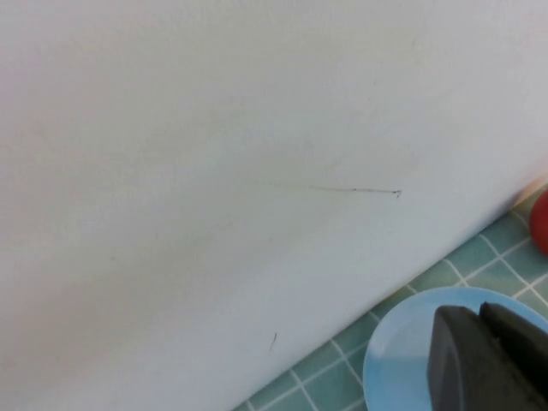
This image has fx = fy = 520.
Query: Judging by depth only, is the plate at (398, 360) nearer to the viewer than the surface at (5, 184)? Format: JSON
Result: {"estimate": false}
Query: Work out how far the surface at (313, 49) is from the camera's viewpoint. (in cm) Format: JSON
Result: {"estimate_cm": 19.6}
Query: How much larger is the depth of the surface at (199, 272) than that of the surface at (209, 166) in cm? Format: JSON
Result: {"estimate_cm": 5.9}
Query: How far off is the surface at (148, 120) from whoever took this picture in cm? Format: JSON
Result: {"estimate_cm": 17.4}
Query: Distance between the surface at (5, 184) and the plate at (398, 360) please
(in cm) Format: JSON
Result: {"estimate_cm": 42.7}
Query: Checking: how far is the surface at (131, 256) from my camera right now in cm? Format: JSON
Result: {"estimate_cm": 22.4}
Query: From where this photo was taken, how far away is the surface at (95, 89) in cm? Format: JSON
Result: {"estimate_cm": 15.4}
